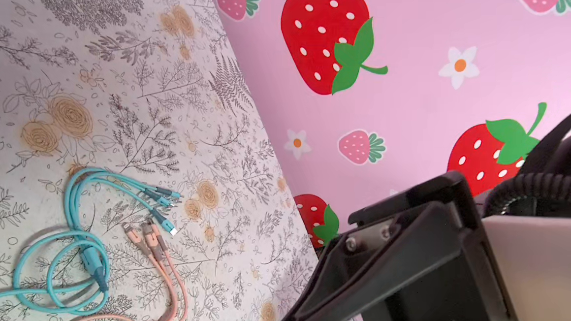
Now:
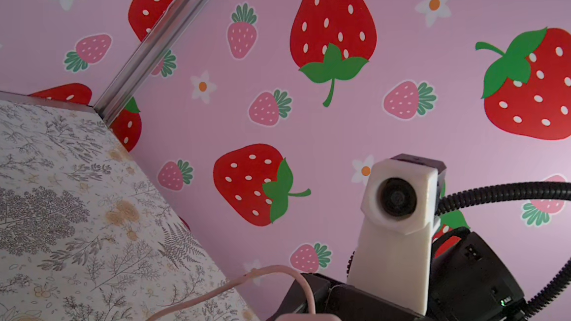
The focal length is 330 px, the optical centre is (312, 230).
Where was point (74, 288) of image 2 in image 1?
[120, 88]
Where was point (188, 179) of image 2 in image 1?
[251, 9]
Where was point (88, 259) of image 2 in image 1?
[137, 60]
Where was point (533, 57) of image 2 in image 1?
out of view
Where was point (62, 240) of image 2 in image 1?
[113, 26]
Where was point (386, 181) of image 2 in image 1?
moved
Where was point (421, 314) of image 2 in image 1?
moved
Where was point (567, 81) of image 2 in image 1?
out of view
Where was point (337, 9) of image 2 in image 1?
out of view
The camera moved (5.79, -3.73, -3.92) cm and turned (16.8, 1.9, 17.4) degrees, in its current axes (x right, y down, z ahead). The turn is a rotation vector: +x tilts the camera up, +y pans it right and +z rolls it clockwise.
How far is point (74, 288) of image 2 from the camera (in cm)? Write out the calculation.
Same point in image 1: (120, 88)
Lens distortion: small, but non-square pixels can throw off triangulation
Depth by eye ≈ 42.8 cm
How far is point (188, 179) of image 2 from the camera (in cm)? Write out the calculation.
Same point in image 1: (251, 9)
Lens distortion: small, but non-square pixels can throw off triangulation
Depth by eye ≈ 74.1 cm
